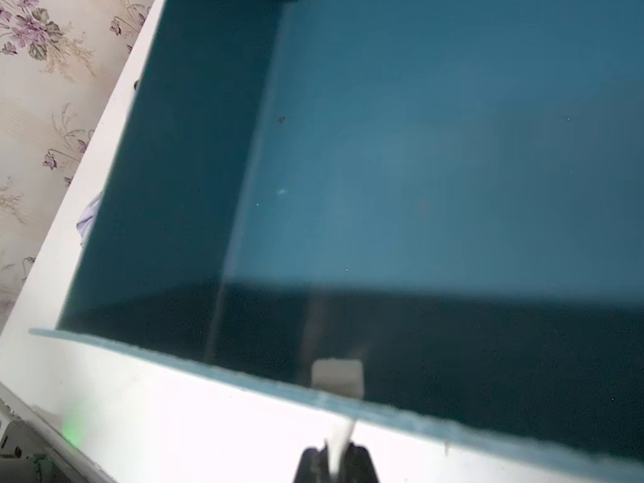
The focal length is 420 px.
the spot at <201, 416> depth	26 cm
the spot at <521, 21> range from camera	13 cm
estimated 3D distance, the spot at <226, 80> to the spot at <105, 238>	8 cm
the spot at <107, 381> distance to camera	34 cm
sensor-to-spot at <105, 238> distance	14 cm
